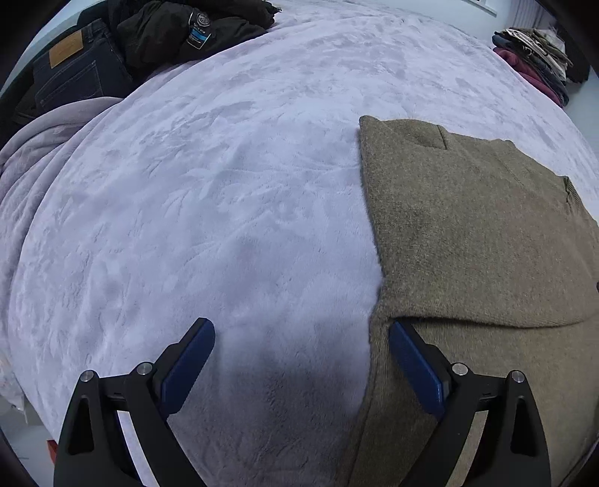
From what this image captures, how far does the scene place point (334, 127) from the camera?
0.180 m

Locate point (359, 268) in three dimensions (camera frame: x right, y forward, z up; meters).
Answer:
(0.034, 0.133, -0.008)

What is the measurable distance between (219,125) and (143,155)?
0.315ft

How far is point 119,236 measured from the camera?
0.156m

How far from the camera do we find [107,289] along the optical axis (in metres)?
0.138

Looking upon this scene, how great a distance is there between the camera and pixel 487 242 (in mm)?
124

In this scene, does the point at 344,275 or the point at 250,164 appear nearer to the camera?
the point at 344,275

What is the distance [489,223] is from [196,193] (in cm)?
22.9

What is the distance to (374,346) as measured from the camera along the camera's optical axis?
11.4 centimetres

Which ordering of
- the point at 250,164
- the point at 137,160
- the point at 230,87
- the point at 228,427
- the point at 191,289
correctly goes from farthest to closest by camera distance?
the point at 230,87, the point at 137,160, the point at 250,164, the point at 191,289, the point at 228,427

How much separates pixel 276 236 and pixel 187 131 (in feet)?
0.565

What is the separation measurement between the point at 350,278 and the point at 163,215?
148 millimetres

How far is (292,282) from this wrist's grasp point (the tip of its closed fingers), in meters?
0.019

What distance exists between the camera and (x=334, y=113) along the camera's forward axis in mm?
189

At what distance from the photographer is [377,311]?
118 millimetres

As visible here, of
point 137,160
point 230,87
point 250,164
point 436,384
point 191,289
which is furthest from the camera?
point 230,87

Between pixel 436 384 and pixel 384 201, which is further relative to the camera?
pixel 384 201

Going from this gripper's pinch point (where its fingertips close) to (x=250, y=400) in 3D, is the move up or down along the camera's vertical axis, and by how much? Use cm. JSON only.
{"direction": "down", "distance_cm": 4.6}

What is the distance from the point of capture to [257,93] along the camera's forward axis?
21.4 centimetres

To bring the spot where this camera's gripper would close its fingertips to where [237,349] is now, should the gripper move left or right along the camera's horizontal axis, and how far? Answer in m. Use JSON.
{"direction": "left", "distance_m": 0.035}

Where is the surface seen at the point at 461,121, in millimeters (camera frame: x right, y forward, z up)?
(184, 185, 154)

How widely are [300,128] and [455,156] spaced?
0.465 feet

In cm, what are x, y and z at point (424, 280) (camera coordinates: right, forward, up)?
(6.9, 11.6, -1.5)

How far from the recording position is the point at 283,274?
0.135 metres

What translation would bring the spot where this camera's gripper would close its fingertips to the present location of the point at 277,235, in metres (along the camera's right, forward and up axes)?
(-0.015, 0.014, 0.047)
